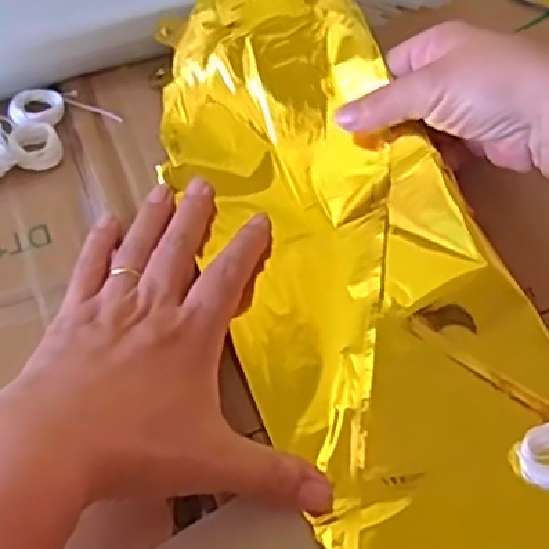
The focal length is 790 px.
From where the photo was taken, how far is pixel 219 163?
1.385ft

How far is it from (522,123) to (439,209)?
0.225 ft

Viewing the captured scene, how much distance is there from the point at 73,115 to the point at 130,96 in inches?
1.33

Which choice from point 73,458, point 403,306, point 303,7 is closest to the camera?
point 73,458

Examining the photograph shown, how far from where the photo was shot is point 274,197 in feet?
1.359

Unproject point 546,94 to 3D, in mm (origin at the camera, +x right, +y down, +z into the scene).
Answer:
(117, -78, 333)

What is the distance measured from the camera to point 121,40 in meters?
0.460

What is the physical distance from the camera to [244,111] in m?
0.426

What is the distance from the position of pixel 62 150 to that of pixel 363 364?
200mm

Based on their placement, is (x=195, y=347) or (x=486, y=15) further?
(x=486, y=15)

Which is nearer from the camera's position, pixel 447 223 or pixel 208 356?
pixel 208 356

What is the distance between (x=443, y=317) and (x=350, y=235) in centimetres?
6.1

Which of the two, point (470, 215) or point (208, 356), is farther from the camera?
point (470, 215)

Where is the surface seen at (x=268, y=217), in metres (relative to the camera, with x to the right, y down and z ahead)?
(-0.003, -0.030, 0.401)

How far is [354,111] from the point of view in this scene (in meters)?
0.387

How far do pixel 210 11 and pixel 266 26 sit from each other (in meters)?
0.035

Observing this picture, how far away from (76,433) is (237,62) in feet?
0.746

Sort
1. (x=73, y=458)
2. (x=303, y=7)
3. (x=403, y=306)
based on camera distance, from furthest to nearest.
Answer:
1. (x=303, y=7)
2. (x=403, y=306)
3. (x=73, y=458)

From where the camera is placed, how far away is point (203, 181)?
41.4 centimetres

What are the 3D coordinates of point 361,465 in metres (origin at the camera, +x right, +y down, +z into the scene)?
(0.038, 0.081, 0.355)

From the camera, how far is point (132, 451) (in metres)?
0.301

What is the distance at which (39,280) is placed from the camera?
39.3 cm

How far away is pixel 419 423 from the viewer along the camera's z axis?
36.3 cm
